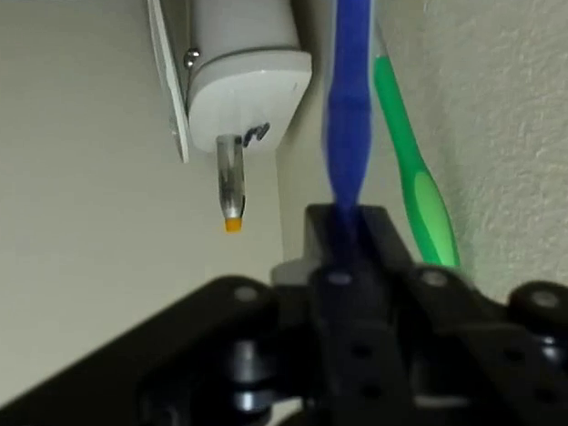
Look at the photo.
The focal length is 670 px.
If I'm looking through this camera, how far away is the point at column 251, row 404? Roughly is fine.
~124 mm

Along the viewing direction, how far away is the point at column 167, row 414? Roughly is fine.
~98 mm

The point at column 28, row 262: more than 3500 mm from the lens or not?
no

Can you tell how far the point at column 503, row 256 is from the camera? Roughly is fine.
~522 mm

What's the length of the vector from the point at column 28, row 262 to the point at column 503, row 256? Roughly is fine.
~1387 mm

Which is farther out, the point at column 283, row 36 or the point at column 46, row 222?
the point at column 46, row 222

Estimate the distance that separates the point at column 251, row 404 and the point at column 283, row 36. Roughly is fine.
~1051 mm

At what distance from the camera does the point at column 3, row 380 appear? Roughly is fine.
~1596 mm

